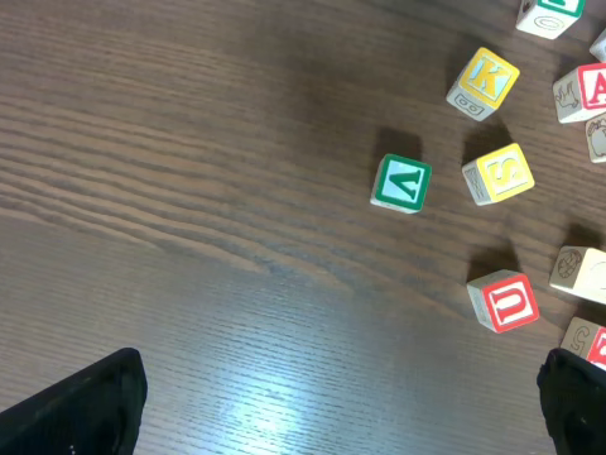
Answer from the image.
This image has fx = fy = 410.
[INFO] the spot at (178, 306) depth estimate (mm): 292
[INFO] the spot at (3, 242) depth estimate (mm): 301
[INFO] the spot at (164, 301) depth estimate (mm): 292
[INFO] the spot at (602, 104) depth estimate (mm): 245
[INFO] the spot at (508, 47) depth estimate (mm): 280
[INFO] the spot at (429, 82) depth estimate (mm): 283
